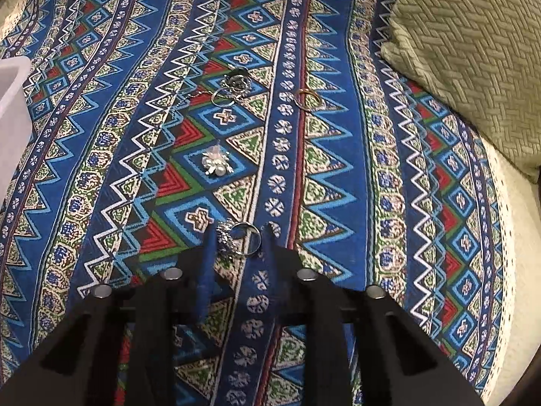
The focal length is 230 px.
the sparkly ornament near (240, 237) distance to camera (cm):
12.4
the pearl brooch near (216, 163) width across (cm):
1.7
depth reading for the blue patterned cloth near (333, 153) (cm):
14.7
